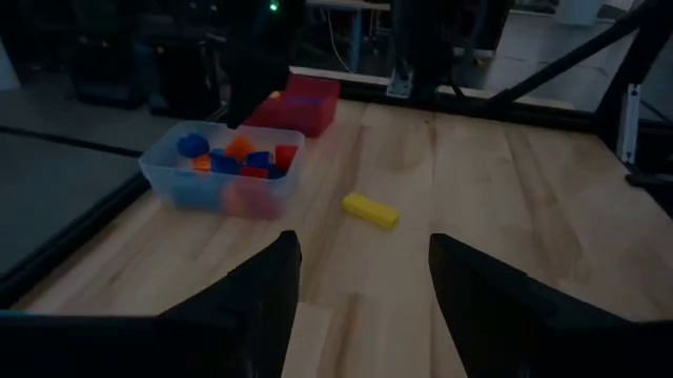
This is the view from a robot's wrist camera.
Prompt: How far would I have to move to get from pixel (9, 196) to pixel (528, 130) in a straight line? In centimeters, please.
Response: Approximately 235.5 centimeters

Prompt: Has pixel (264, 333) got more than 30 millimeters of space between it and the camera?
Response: Yes

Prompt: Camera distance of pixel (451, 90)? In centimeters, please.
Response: Approximately 81.7 centimeters

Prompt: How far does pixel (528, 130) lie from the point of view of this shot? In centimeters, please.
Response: Approximately 68.8 centimeters

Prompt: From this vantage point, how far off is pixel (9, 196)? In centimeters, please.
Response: Approximately 175.2 centimeters

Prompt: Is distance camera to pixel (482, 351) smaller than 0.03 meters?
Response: No

